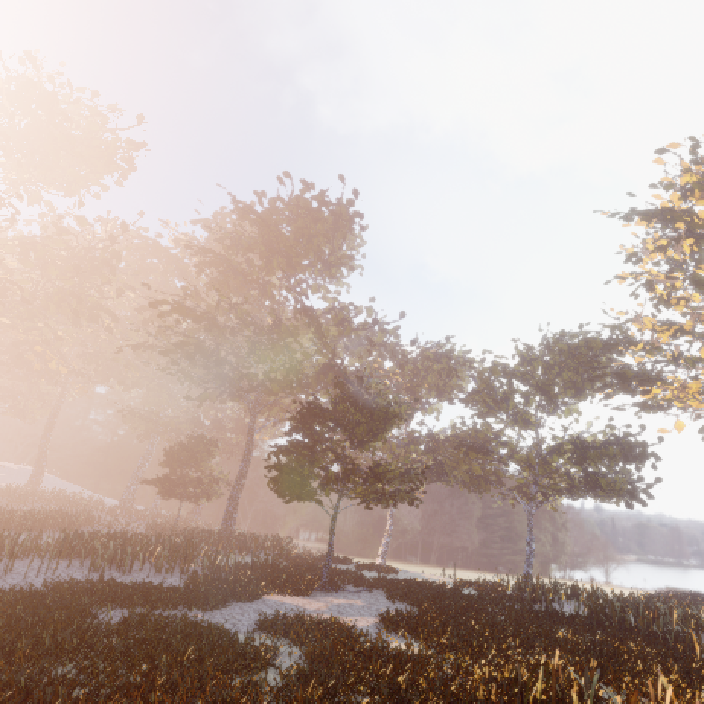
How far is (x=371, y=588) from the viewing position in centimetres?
2211

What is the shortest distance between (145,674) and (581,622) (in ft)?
47.9

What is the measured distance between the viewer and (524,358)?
121 ft

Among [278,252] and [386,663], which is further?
[278,252]

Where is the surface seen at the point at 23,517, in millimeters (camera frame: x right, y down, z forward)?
(-21130, 10664, 34141)

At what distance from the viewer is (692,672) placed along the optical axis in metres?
12.0

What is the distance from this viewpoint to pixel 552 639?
44.7 feet

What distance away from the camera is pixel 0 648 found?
9.76 meters

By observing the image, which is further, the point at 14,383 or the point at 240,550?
the point at 14,383

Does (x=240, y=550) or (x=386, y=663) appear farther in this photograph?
(x=240, y=550)

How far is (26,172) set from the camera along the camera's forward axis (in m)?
43.9

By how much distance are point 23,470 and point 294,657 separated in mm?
84903

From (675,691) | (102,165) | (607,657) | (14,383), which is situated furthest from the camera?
(14,383)

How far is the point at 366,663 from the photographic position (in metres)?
10.0

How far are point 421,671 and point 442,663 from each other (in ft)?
6.97

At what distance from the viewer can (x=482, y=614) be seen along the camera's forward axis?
625 inches

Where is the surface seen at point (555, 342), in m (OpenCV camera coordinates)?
(15.28, -0.78, 35.16)

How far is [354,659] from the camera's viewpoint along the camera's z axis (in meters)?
10.6

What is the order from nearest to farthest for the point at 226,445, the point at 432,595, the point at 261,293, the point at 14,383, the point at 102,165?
1. the point at 432,595
2. the point at 261,293
3. the point at 102,165
4. the point at 226,445
5. the point at 14,383

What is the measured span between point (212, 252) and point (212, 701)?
105ft

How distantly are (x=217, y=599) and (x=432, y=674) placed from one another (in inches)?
306

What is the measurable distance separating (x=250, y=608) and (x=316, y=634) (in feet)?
14.3

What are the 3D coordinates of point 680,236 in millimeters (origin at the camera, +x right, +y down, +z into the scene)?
(23894, -8371, 33144)
